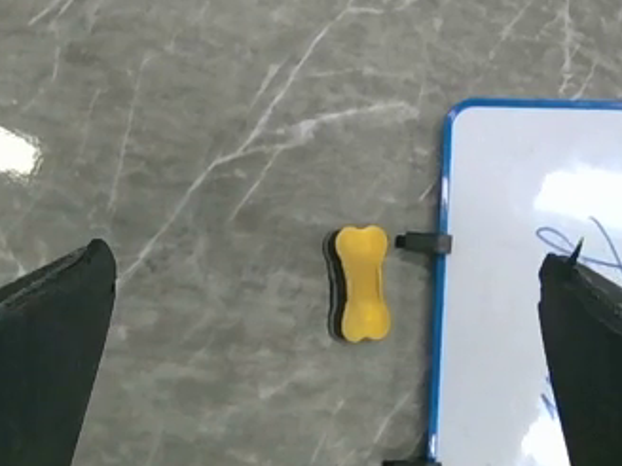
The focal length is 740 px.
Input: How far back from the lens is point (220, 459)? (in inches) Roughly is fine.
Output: 18 inches from the camera.
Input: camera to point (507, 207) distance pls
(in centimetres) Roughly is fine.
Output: Close to 50 centimetres.
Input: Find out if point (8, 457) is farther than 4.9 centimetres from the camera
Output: yes
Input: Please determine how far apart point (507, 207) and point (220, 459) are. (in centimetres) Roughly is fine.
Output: Around 25 centimetres, point to point.
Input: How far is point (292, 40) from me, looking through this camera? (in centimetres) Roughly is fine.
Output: I'd estimate 49 centimetres.
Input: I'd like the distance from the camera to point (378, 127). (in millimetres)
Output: Maybe 516 millimetres.
